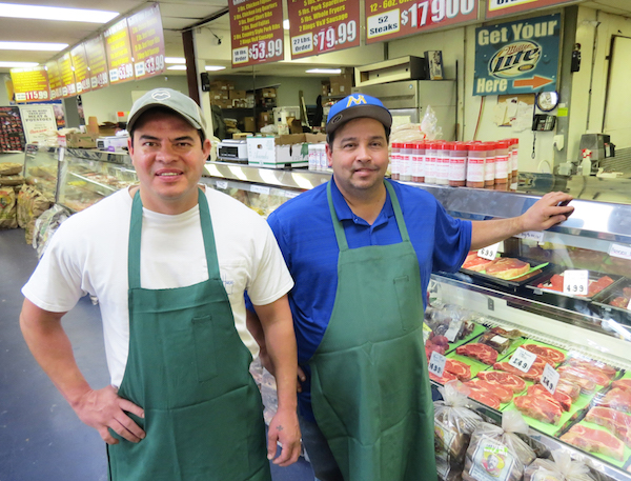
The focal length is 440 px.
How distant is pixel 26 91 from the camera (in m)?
10.7

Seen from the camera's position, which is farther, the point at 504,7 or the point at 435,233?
the point at 504,7

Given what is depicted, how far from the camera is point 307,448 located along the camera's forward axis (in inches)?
81.7

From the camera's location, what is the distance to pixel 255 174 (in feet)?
11.1

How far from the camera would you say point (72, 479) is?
2.77 meters

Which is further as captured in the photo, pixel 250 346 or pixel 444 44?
pixel 444 44

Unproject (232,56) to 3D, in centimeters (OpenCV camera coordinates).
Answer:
(-97, -216, 521)

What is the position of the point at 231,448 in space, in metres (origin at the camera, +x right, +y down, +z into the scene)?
(-0.30, 0.75, 1.61)

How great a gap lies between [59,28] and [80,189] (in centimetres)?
263

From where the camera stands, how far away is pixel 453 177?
6.78ft

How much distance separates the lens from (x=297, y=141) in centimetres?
340

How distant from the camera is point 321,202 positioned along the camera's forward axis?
1808 millimetres

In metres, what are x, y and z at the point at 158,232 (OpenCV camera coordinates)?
(-0.53, -0.03, 1.49)

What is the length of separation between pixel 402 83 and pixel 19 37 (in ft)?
21.9

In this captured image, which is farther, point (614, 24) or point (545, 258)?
point (614, 24)

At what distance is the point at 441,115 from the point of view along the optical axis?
6801 millimetres

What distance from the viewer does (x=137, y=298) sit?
1422 mm

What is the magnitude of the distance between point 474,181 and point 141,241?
1433 mm

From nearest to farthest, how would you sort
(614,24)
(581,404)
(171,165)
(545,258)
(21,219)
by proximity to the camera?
(171,165) → (581,404) → (545,258) → (614,24) → (21,219)

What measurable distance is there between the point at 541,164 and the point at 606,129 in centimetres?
121

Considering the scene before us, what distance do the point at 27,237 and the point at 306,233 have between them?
27.4 ft

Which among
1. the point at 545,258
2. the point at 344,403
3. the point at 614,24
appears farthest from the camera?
the point at 614,24

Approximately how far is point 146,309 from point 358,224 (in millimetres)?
840
